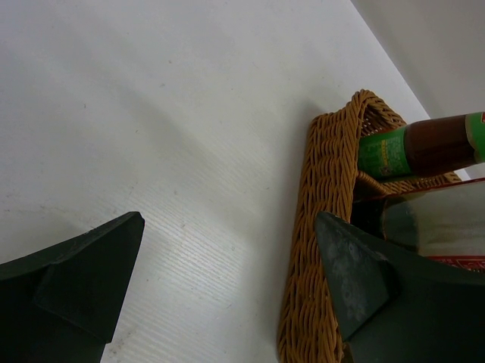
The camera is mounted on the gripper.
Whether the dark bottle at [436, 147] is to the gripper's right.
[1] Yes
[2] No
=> 1
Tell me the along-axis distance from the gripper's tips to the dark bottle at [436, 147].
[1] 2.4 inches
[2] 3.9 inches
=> 2
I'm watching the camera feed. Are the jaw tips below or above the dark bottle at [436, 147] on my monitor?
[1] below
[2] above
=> 1
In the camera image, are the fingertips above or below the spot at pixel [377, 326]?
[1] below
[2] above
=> 2
